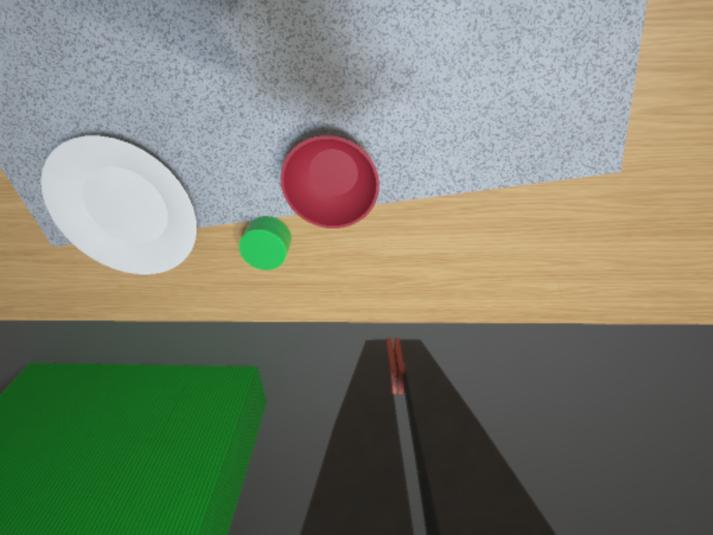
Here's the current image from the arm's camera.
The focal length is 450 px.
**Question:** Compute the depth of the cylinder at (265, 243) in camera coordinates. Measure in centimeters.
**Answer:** 45.4 cm from the camera.

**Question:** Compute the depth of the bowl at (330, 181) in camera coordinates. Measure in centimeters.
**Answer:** 44.0 cm from the camera.

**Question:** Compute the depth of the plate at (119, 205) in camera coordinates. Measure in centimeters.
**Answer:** 47.4 cm from the camera.

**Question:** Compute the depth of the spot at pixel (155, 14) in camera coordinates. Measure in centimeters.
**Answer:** 37.1 cm from the camera.

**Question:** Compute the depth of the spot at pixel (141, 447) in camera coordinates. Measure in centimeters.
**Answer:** 137.0 cm from the camera.

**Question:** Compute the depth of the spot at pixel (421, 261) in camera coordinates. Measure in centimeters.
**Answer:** 49.0 cm from the camera.

